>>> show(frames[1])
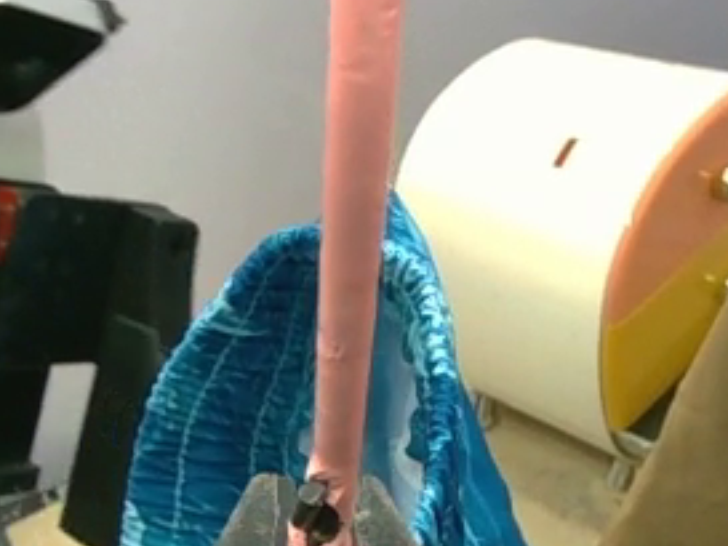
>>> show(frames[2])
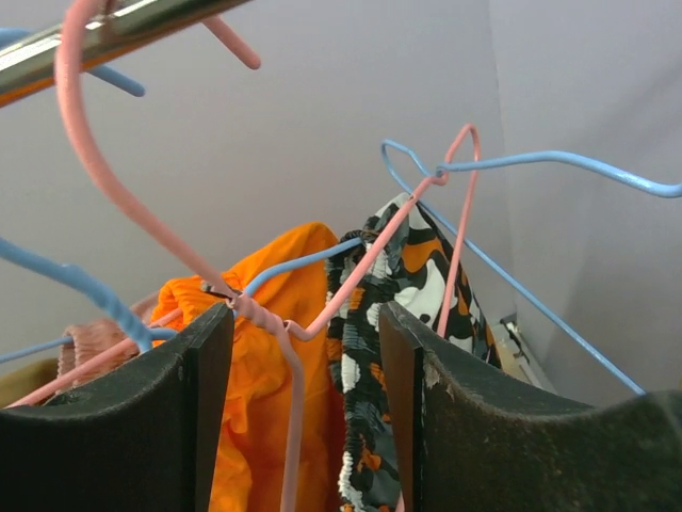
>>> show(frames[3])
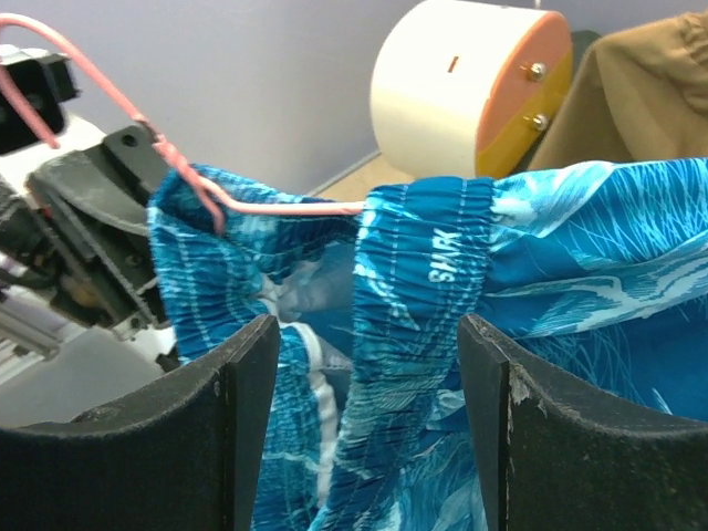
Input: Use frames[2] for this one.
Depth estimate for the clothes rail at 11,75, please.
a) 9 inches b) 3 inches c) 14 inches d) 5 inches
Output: b)
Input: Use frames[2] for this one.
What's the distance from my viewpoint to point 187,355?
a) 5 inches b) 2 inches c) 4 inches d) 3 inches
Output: c)
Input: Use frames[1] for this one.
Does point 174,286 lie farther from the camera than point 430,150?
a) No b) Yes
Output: a)
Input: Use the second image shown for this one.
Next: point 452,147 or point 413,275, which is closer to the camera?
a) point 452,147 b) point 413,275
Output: b)
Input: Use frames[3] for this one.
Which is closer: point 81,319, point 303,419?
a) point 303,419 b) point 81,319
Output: a)
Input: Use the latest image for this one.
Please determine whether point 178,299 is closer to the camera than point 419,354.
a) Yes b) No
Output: b)
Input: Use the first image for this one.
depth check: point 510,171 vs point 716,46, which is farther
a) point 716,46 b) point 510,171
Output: a)
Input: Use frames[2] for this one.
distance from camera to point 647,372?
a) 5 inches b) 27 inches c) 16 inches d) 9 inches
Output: c)
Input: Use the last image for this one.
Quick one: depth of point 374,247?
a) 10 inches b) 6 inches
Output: b)
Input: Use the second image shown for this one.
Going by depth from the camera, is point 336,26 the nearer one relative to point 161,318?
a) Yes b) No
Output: b)
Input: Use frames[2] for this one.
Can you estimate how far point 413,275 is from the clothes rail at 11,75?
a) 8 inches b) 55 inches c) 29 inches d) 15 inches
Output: a)
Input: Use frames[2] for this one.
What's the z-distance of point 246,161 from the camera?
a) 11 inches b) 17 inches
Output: b)
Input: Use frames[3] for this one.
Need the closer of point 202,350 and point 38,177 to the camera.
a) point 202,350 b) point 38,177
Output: a)
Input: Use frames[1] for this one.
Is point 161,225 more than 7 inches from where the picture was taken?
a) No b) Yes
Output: b)
